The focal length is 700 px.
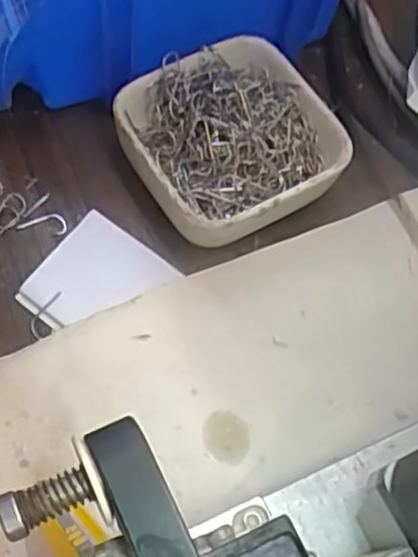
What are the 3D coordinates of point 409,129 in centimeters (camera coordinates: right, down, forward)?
(9.2, -6.8, 34.2)

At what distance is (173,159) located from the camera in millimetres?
309

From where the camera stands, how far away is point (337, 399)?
28.1 cm

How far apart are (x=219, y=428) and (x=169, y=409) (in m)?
0.021

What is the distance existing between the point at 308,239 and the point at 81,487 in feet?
0.649

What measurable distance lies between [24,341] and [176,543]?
0.170 m

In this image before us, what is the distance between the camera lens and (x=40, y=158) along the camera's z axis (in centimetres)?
32.3

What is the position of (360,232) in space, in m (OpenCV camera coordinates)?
(0.065, -0.019, 0.315)

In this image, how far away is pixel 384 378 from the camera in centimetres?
28.5

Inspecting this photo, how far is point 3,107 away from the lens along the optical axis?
305mm

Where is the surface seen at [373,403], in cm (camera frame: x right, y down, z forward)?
(6.5, 5.1, 28.2)

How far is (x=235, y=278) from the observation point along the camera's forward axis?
0.987ft

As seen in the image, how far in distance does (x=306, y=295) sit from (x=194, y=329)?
0.050 m

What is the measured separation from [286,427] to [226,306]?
0.056 m

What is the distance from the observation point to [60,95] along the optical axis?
326mm

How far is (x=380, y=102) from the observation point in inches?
13.84

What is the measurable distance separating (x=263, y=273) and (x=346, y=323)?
0.133ft

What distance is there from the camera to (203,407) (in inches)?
10.72
